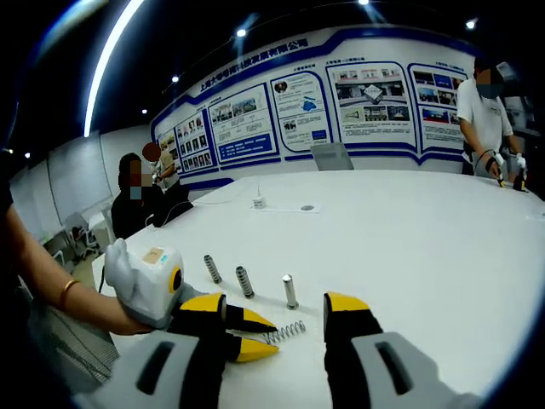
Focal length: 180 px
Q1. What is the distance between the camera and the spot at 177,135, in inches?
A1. 127.0 in

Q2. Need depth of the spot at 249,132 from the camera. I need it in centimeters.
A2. 246.7 cm

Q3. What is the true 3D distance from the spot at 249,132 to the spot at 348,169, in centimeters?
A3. 161.9 cm

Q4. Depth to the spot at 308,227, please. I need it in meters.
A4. 0.446 m

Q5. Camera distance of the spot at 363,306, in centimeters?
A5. 7.7 cm

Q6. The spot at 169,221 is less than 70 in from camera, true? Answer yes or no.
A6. Yes

